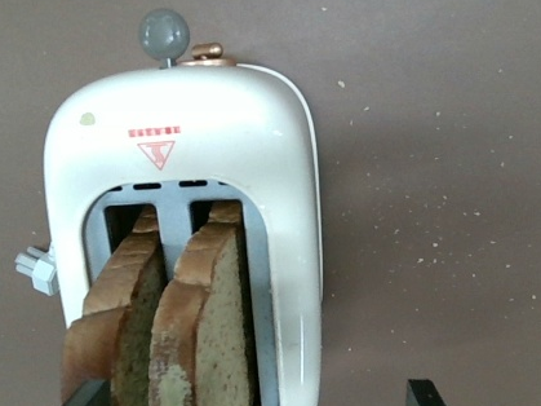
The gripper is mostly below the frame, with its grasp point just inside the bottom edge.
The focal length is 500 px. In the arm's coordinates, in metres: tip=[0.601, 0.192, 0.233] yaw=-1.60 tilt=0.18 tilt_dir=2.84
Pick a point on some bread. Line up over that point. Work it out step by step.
Bread: at (200, 370)
Going straight down, the gripper lands at: (278, 286)
Offset right in the image ≈ -0.024 m
Offset up in the image ≈ -0.003 m
Image right, in the arm's axes = (cos(yaw), sin(yaw)) = (cos(-1.60), sin(-1.60)) = (-0.029, -1.000)
Image up, in the arm's axes = (-sin(yaw), cos(yaw)) = (1.000, -0.029)
Move = offset right × image right + offset up × image up = -0.024 × (-0.029, -1.000) + (-0.003) × (1.000, -0.029) = (-0.002, 0.024) m
Target = tip + move = (0.601, 0.192) + (-0.002, 0.024) = (0.599, 0.216) m
Length of the move = √((-0.002)² + 0.024²) = 0.024 m
Lined up already (within 0.02 m)? 0.024 ≥ 0.02, so no
